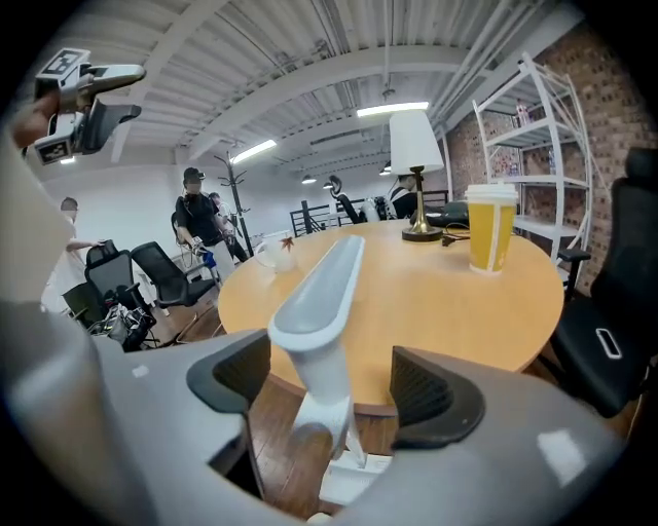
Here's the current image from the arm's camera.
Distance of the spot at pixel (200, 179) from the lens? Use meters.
1.2 meters or so.
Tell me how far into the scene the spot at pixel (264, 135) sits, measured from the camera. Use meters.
The spot at pixel (264, 135) sits about 2.8 meters away.
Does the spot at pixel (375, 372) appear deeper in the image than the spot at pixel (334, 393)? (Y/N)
Y.
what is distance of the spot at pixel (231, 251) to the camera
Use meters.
1.7 meters, roughly.
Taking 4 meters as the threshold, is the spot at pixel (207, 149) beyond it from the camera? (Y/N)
N.
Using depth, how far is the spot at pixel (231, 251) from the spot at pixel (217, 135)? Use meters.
Around 2.1 meters, point to point.
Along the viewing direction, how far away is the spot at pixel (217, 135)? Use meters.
About 1.8 meters from the camera.
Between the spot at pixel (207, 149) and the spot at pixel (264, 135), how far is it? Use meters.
About 1.4 meters, straight-line.
